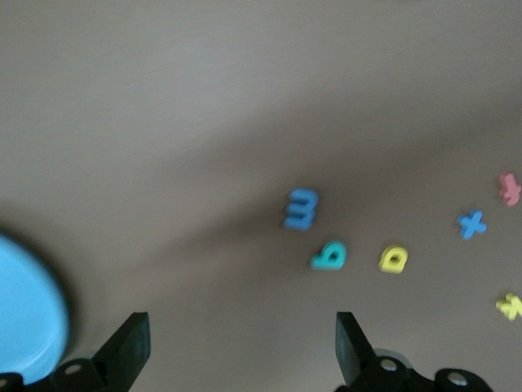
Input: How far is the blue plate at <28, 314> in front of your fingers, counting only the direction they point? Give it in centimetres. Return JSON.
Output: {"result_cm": 13.8}
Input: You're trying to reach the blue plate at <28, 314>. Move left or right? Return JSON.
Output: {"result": "left"}
